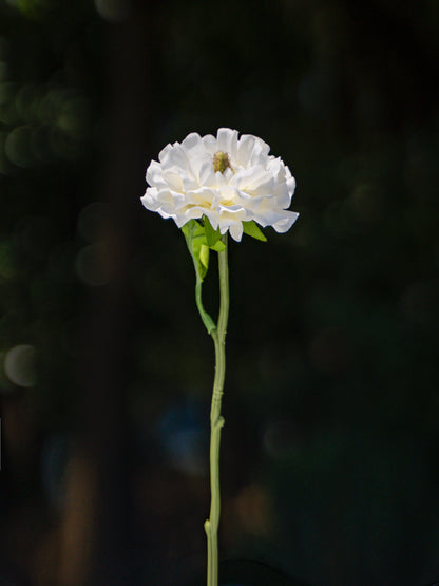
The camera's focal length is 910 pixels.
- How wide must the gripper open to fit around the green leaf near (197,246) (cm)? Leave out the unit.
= 1.0
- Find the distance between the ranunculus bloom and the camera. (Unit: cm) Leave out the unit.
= 46.6
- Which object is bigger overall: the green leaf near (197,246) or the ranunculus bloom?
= ranunculus bloom
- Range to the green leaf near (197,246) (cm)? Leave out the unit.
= 49.5
